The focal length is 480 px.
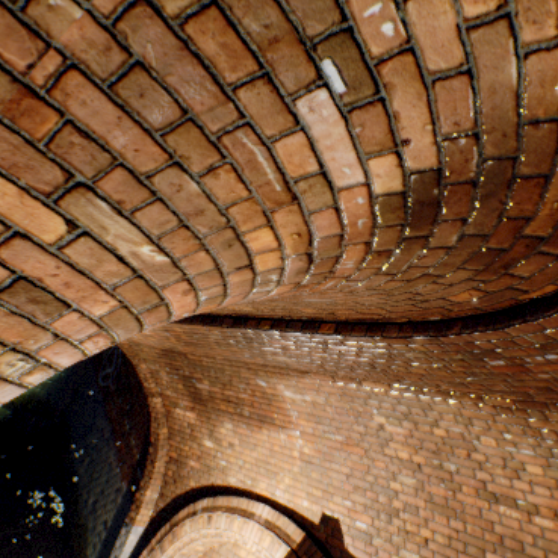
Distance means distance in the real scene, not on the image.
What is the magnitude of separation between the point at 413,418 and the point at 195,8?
3.70 metres

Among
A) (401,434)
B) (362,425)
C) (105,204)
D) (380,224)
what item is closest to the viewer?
(105,204)

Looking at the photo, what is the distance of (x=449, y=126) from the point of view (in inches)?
44.8

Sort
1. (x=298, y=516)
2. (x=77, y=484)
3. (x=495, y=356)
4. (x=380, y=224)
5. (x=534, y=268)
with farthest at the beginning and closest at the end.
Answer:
(x=77, y=484), (x=298, y=516), (x=495, y=356), (x=534, y=268), (x=380, y=224)

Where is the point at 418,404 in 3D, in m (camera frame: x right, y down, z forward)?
(1.15, 1.03, 3.82)

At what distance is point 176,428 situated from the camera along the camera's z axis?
7.52 metres

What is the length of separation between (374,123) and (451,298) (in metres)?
1.28

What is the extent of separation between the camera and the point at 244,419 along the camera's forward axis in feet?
20.0

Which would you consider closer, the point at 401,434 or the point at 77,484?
the point at 401,434

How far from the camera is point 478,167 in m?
1.25

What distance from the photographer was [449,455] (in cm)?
387

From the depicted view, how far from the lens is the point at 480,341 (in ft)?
7.51

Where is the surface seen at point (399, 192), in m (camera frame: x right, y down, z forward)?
(0.34, -0.24, 1.33)

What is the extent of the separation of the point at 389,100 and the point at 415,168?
23 centimetres

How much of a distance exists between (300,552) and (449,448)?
233cm

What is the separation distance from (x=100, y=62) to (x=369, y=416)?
3.97 meters

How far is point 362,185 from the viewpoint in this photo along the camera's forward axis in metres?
1.29

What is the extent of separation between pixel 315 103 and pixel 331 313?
6.66 ft

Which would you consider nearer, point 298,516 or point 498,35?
point 498,35

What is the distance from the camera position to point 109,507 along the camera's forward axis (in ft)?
27.5

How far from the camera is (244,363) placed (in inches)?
210

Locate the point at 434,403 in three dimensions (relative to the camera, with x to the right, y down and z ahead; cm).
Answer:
(123, 98, 366)

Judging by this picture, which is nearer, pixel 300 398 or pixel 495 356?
pixel 495 356
